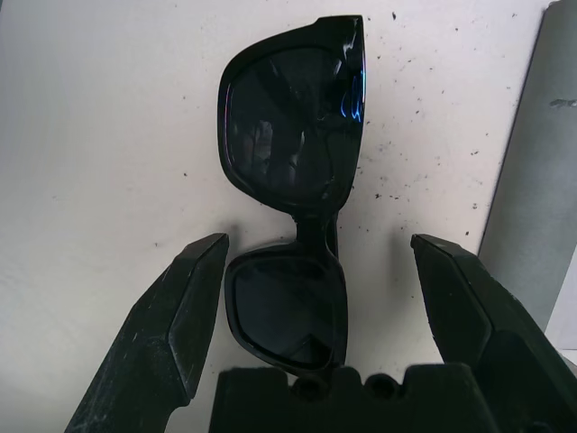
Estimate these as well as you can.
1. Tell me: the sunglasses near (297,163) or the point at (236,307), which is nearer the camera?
It looks like the sunglasses near (297,163) is nearer.
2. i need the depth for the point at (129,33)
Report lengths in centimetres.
About 12.2 cm from the camera.
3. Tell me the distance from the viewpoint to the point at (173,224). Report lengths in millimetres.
The point at (173,224) sits about 146 mm away.
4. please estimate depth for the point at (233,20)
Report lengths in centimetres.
Around 12.3 cm.
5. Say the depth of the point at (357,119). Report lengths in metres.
It's 0.118 m away.
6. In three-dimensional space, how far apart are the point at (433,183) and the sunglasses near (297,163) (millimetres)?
Roughly 64 mm in a straight line.
